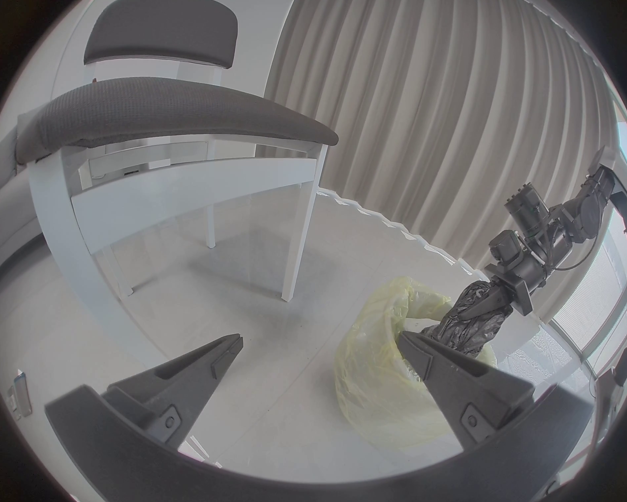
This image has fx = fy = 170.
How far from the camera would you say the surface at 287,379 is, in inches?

13.0 in.

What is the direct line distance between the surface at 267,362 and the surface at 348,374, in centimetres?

21.4 cm.

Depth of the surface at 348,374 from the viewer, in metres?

0.234 m.

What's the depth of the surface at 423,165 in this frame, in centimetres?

98.7 cm.

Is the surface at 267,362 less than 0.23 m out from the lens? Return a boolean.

False

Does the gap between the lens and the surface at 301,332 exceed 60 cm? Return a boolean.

False

